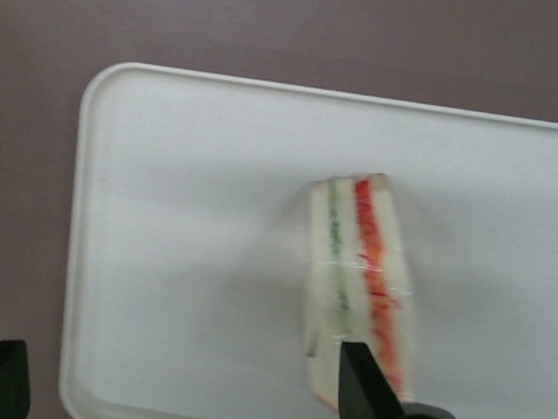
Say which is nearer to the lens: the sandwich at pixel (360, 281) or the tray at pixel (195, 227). The sandwich.
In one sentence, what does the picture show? The picture shows a layered sandwich on a white tray, with dark gripper fingers at the edge of the view.
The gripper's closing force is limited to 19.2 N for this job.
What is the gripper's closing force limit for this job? The closing force limit is 19.2 N.
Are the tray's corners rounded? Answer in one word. Yes
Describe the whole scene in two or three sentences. A wrapped sandwich with pale bread and green and red filling lies on a white tray with a raised rim. The tray rests on a plain brownish surface. Dark gripper parts are visible along the lower part of the view.
